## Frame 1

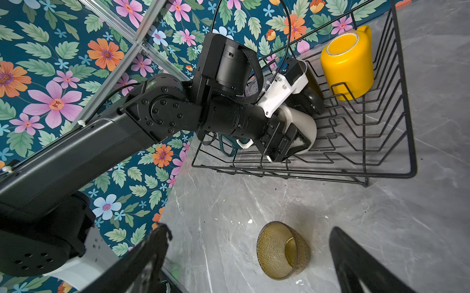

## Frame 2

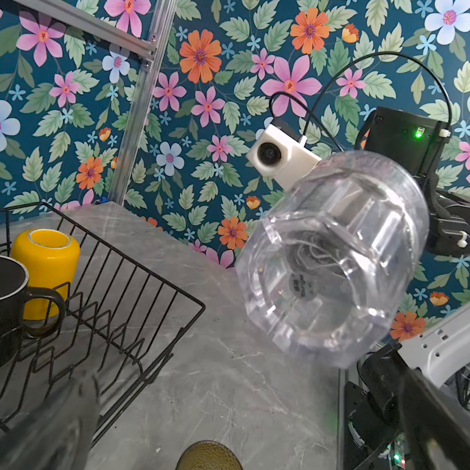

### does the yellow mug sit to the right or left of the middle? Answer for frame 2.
Left.

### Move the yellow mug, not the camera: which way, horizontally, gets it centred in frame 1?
Left.

